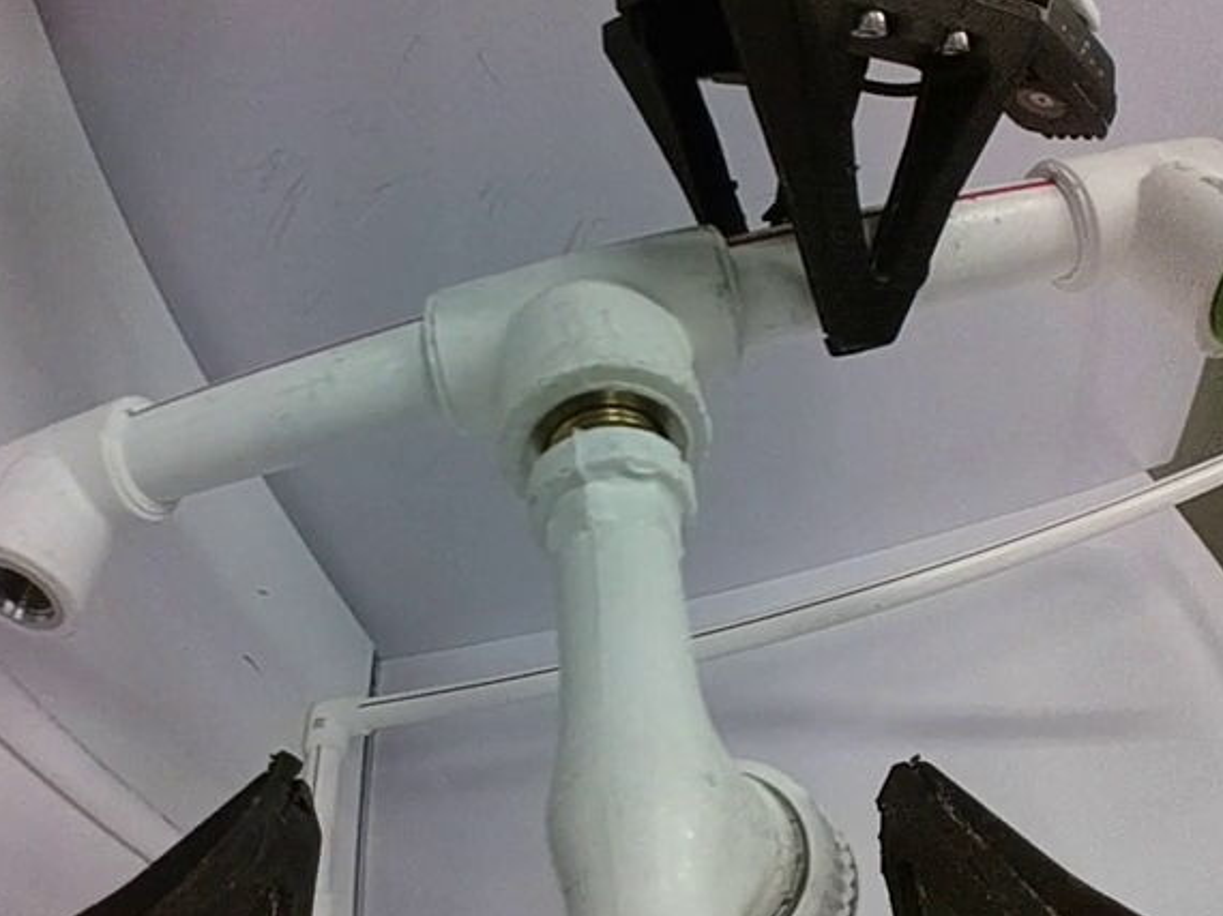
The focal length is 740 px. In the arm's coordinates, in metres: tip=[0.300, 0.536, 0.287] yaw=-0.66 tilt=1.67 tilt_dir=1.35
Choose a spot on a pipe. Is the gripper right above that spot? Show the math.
Pipe: pixel (245, 427)
Where the gripper would land: left of the image
Offset right in the image ≈ -0.072 m (measured in the arm's xy plane; from this camera angle, the point appears right of the landing spot)
Offset up in the image ≈ 0.065 m
Image right, in the arm's axes = (cos(yaw), sin(yaw)) = (cos(-0.66), sin(-0.66)) = (0.790, -0.613)
Image up, in the arm's axes = (-sin(yaw), cos(yaw)) = (0.613, 0.790)
Move = offset right · image right + offset up · image up = -0.072 · (0.790, -0.613) + 0.065 · (0.613, 0.790) = (-0.017, 0.095) m
Target = tip + move = (0.300, 0.536) + (-0.017, 0.095) = (0.283, 0.631) m
Distance to move = √((-0.017)² + 0.095²) = 0.097 m
Lined up (within 0.02 m)? 0.097 ≥ 0.02, so no
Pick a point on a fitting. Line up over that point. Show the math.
Fitting: pixel (54, 492)
Where the gripper would land: left of the image
Offset right in the image ≈ -0.069 m (measured in the arm's xy plane; from this camera angle, the point appears right of the landing spot)
Offset up in the image ≈ 0.059 m
Image right, in the arm's axes = (cos(yaw), sin(yaw)) = (cos(-0.66), sin(-0.66)) = (0.790, -0.613)
Image up, in the arm's axes = (-sin(yaw), cos(yaw)) = (0.613, 0.790)
Move = offset right · image right + offset up · image up = -0.069 · (0.790, -0.613) + 0.059 · (0.613, 0.790) = (-0.018, 0.089) m
Target = tip + move = (0.300, 0.536) + (-0.018, 0.089) = (0.282, 0.625) m
Distance to move = √((-0.018)² + 0.089²) = 0.091 m
Lined up before the move (within 0.02 m)? 0.091 ≥ 0.02, so no
